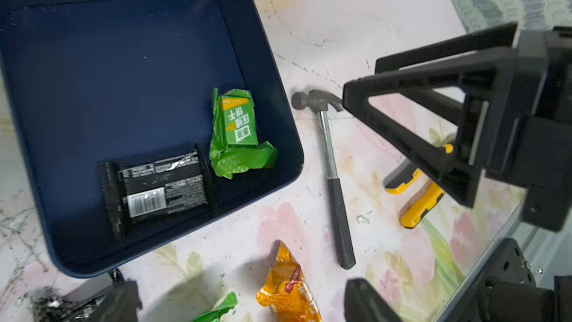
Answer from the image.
(1) If this photo were turned upside down, would the hammer near (x=341, y=228) show up to the right or left of the black packet near (x=160, y=186)?
(A) right
(B) left
Solution: B
(2) Which direction, right or left, should a viewer glance to move from the hammer near (x=341, y=228) over to the green packet near (x=236, y=132) in this picture?
(A) left
(B) right
Solution: A
(3) To group a napkin with the black packet near (x=160, y=186), which side of the photo, right or left, should it be placed on?
(A) right
(B) left
Solution: B
